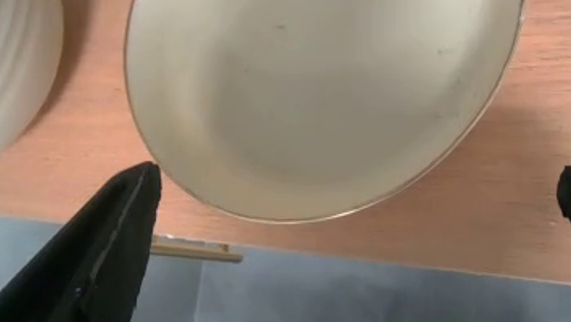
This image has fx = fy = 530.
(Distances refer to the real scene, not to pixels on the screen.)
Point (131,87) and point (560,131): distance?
157 millimetres.
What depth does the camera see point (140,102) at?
207 millimetres.
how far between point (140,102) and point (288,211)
72 millimetres.
